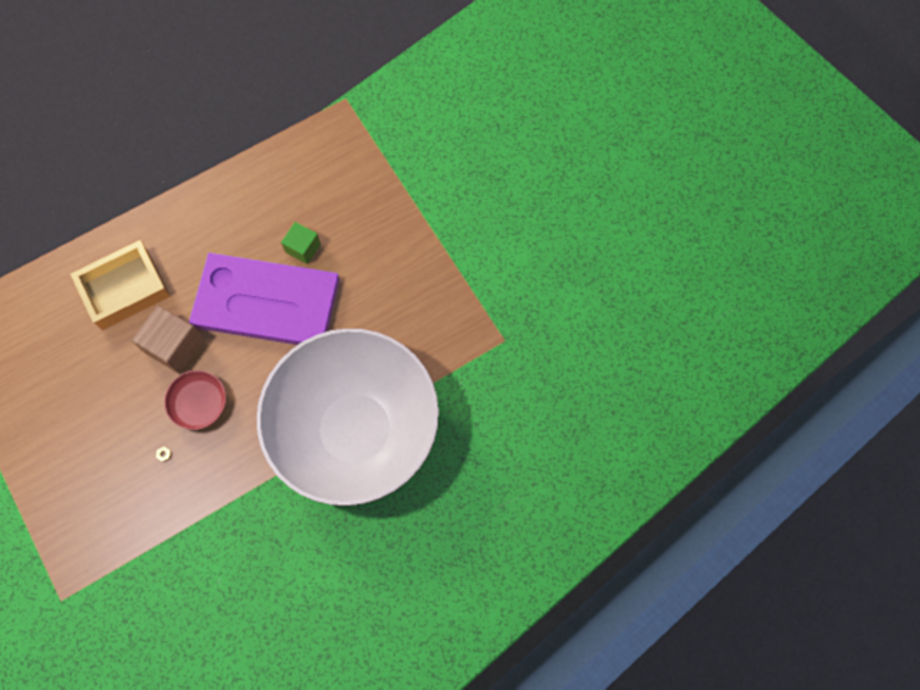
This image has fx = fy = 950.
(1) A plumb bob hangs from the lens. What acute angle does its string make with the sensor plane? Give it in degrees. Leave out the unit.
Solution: 72
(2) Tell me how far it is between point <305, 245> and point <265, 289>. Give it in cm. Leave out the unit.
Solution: 6.9
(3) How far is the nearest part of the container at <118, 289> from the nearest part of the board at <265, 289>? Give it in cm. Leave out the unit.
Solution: 3.6
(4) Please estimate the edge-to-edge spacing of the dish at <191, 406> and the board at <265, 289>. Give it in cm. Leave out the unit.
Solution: 5.3
